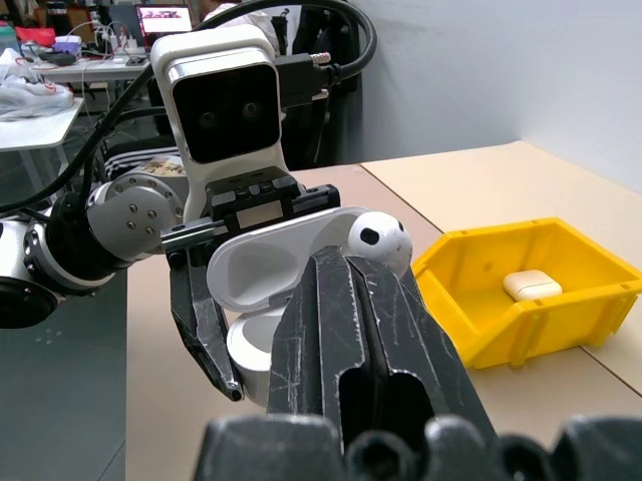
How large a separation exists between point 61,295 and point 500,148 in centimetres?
80.7

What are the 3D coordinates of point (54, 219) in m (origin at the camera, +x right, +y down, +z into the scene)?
(-0.167, -0.012, 0.250)

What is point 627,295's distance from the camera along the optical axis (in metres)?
0.318

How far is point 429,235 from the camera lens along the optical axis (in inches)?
20.66

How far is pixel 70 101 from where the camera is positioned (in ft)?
4.412

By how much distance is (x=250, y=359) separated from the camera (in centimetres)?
11.2

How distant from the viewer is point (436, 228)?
543 mm

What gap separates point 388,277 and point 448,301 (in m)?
0.288

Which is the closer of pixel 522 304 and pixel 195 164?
pixel 195 164

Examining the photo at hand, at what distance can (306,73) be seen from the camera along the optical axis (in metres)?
0.167

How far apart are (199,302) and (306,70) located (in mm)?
104

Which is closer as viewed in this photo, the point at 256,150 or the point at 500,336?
the point at 256,150

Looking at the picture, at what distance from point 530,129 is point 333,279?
89.4 centimetres

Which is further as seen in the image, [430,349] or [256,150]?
[256,150]

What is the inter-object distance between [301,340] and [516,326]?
0.939ft

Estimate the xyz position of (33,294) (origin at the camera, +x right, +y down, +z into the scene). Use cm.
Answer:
(-19.4, 3.8, 26.9)

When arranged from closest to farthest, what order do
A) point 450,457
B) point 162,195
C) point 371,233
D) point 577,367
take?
point 450,457 → point 371,233 → point 162,195 → point 577,367

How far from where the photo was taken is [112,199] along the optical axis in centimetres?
23.6

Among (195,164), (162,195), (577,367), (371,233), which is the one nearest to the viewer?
(371,233)

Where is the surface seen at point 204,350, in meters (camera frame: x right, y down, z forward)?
(-0.034, 0.034, 0.120)

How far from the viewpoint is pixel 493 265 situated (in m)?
0.406

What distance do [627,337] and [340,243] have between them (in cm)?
38.0

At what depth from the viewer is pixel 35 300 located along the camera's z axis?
0.271 meters
